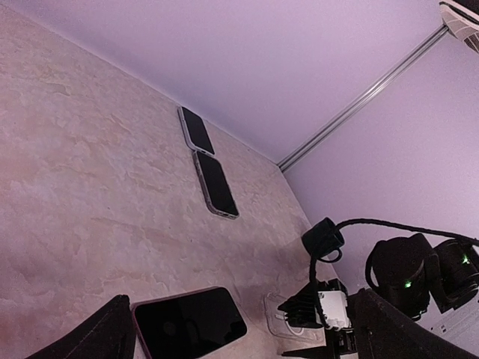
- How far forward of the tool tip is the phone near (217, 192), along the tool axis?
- Something like 36.1 cm.
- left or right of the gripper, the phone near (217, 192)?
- Left for the phone near (217, 192).
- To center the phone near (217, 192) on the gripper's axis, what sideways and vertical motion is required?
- It's 4.1 cm to the left and 14.5 cm down in the gripper's frame.
